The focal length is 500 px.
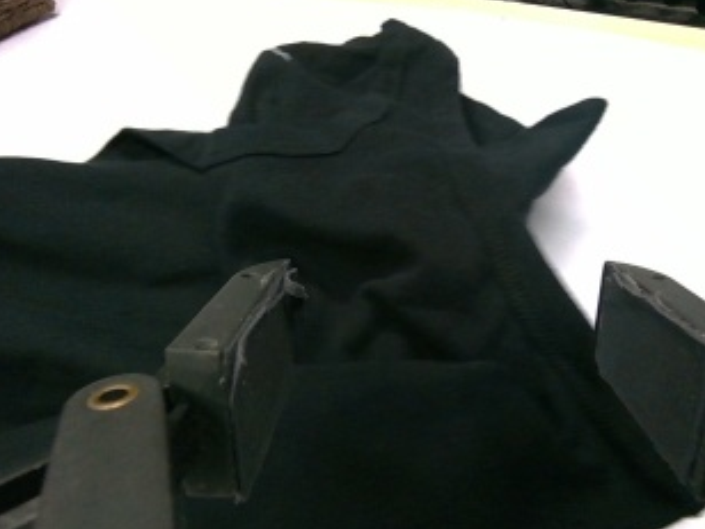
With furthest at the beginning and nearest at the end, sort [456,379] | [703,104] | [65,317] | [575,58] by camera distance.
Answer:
[575,58]
[703,104]
[65,317]
[456,379]

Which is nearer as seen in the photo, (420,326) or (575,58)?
(420,326)

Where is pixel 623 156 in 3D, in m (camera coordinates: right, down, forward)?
(0.144, -0.057, 0.250)

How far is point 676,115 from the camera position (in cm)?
27.0

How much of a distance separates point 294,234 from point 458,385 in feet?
0.299

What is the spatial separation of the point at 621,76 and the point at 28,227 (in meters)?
0.333

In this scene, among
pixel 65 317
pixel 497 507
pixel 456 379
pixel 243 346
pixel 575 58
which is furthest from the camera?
pixel 575 58

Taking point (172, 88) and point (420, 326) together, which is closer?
point (420, 326)

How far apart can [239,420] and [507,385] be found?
0.369 ft

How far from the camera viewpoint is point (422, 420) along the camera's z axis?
0.153m

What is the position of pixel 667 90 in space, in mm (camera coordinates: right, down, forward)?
(194, -107, 287)

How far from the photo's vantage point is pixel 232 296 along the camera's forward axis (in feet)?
0.286

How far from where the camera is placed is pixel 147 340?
0.630ft

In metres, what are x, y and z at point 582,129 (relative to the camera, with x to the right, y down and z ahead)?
(0.110, -0.064, 0.227)

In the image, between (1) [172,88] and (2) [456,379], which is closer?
(2) [456,379]

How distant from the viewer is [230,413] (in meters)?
0.069

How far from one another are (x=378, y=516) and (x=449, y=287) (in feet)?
0.272

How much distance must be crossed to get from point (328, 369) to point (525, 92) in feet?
0.727

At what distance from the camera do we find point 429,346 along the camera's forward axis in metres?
0.177

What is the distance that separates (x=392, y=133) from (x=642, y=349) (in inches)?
7.21

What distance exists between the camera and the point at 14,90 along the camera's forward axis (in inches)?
13.88

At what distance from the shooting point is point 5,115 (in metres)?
0.333

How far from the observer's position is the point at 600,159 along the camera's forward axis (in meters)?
0.251
